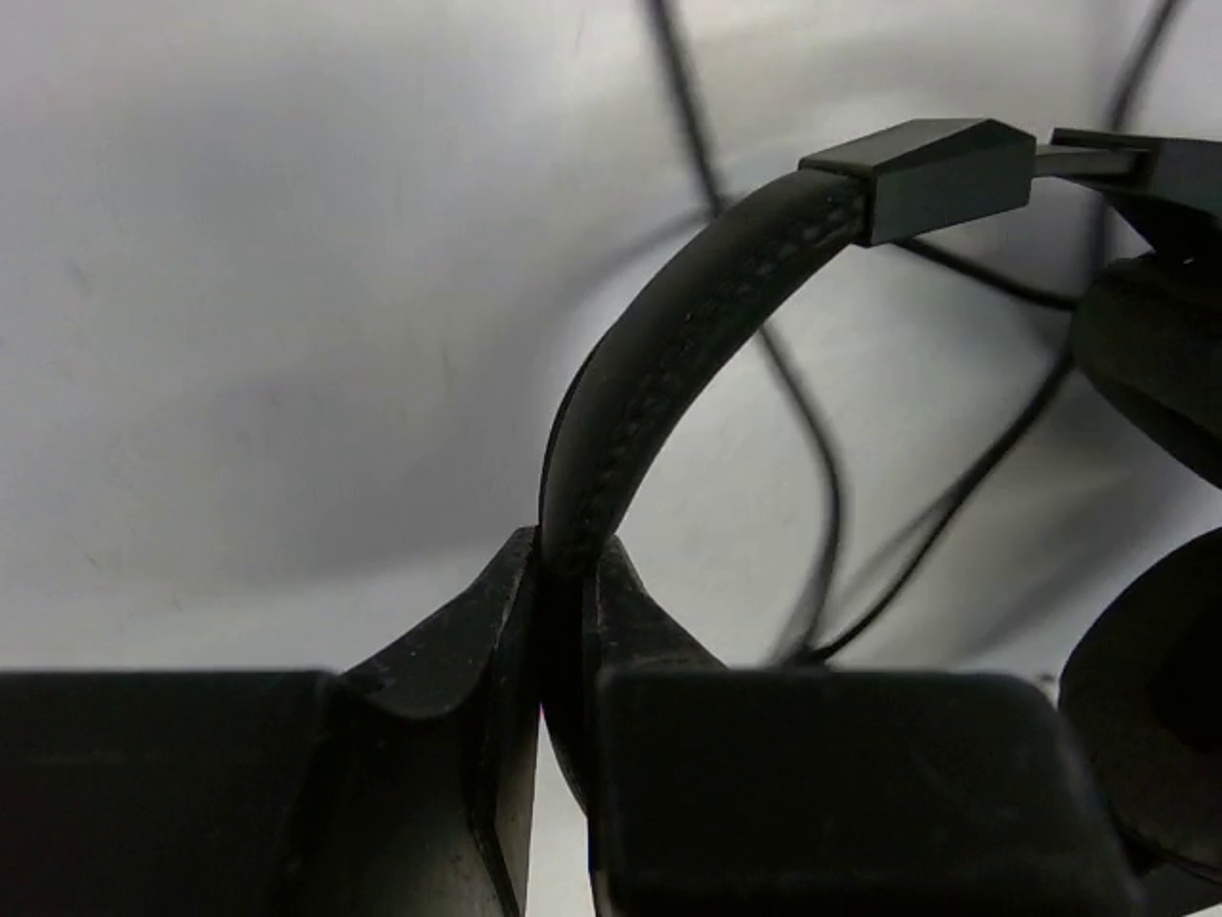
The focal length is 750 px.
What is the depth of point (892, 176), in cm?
10.1
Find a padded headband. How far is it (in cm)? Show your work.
Position in the image: (669, 325)
Edge pixels: (539, 524), (821, 172)
Size in pixels = √((821 - 539)² + (524 - 172)²) = 451 px
True size ≈ 6.8 cm
Depth = focal length · true size / size in pixels = 750 · 6.8 / 451 = 11.3 cm
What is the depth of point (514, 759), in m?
0.087
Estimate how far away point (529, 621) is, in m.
0.103
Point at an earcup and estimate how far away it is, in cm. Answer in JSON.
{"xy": [1165, 746], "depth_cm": 15.8}
